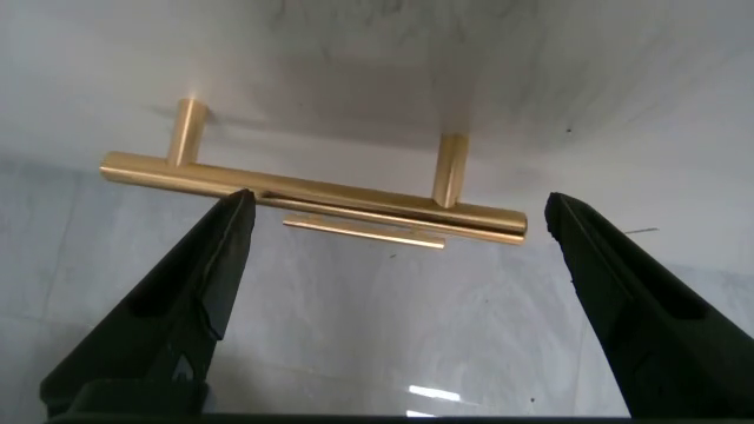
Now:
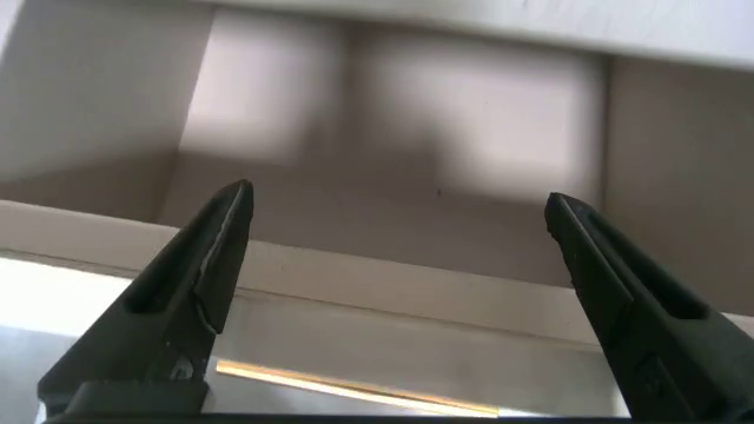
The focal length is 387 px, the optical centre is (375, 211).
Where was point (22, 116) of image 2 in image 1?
out of view
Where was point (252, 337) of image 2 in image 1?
out of view
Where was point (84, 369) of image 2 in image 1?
on the gripper
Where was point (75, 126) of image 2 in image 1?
out of view
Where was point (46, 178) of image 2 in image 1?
out of view
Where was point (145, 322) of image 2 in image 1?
on the gripper
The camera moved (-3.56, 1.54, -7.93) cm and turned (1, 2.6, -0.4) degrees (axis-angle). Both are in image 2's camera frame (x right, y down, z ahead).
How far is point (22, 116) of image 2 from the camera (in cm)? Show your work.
In image 1: out of view, so can't triangulate
Depth by eye ≈ 18.5 cm
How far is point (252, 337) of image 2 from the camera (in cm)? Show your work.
In image 1: out of view, so can't triangulate
Depth by eye ≈ 12.2 cm
